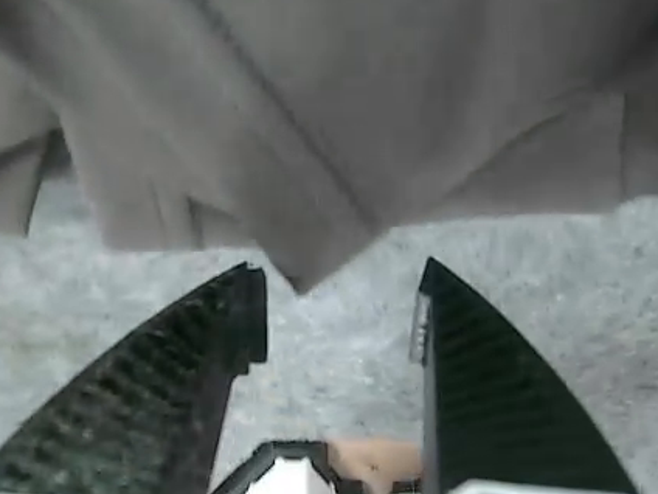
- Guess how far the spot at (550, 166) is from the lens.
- 147 mm
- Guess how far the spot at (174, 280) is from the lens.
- 173 mm
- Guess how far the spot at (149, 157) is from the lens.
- 144 mm
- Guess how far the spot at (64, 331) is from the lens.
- 182 mm
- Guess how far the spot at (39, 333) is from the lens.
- 183 mm
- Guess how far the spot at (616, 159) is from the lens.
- 146 mm
